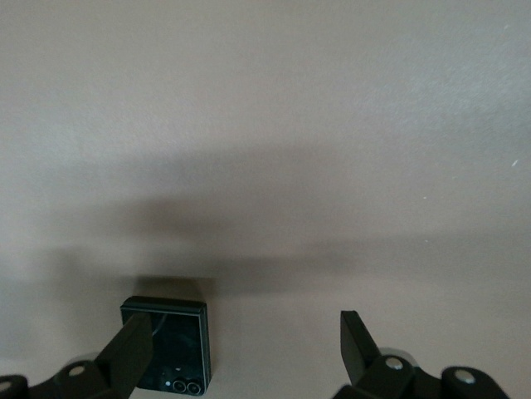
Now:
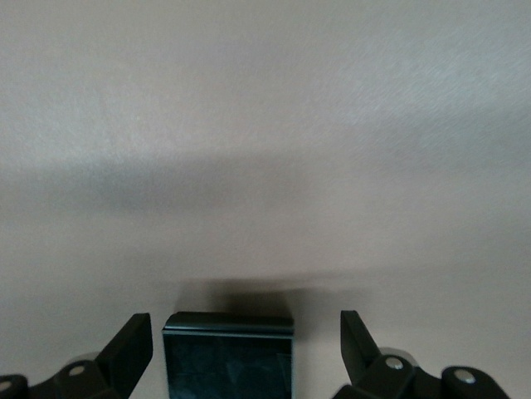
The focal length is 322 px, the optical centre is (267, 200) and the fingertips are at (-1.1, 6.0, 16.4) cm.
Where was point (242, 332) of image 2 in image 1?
[169, 311]
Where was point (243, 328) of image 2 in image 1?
[170, 308]
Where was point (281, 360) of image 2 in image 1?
[192, 331]
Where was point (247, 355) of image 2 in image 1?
[172, 326]
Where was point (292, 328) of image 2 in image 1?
[202, 309]
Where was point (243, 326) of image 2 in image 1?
[171, 307]
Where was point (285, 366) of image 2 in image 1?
[196, 336]
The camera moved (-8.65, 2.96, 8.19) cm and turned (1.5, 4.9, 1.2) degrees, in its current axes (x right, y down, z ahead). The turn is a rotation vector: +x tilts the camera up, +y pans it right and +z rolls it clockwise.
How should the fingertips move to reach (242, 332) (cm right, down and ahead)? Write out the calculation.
Match in image 1: (169, 311)
Lens distortion: small
Without the rotation = (169, 311) rotated by (-1.5, -4.9, -1.2) degrees = (139, 326)
Shift in x = 139 - 242 = -103 px
Pixels from centre = 139 - 267 = -128 px
Depth = (focal length * move right - pixels from centre * move ahead) / shift = (322 * (-8.65) - (-128) * 8.19) / (-103) = (-2785.3 - (-1048.32)) / (-103) = -1736.98 / (-103) = 16.9 cm
Right of the camera = (x - centre x) * depth / focal length = (242 - 267) * 16.9 / 322 = -1.3 cm
Down from the camera = (y - centre y) * depth / focal length = (332 - 200) * 16.9 / 322 = 6.9 cm
From the fingertips = (right, down, depth) - fingertips = (-1.3, 6.9, 16.9) - (-1.1, 6.0, 16.4) = (-0.2, 0.9, 0.5) cm
Would the fingertips close on that exact spot? maybe
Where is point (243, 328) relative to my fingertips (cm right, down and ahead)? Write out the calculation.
Match in image 1: (170, 308)
Lens distortion: small
Without the rotation = (170, 308) rotated by (-1.5, -4.9, -1.2) degrees = (141, 323)
Shift in x = 141 - 243 = -102 px
Pixels from centre = 141 - 267 = -126 px
Depth = (focal length * move right - pixels from centre * move ahead) / shift = (322 * (-8.65) - (-126) * 8.19) / (-102) = (-2785.3 - (-1031.94)) / (-102) = -1753.36 / (-102) = 17.2 cm
Right of the camera = (x - centre x) * depth / focal length = (243 - 267) * 17.2 / 322 = -1.3 cm
Down from the camera = (y - centre y) * depth / focal length = (328 - 200) * 17.2 / 322 = 6.8 cm
From the fingertips = (right, down, depth) - fingertips = (-1.3, 6.8, 17.2) - (-1.1, 6.0, 16.4) = (-0.2, 0.8, 0.8) cm
Would the fingertips close on that exact spot? maybe
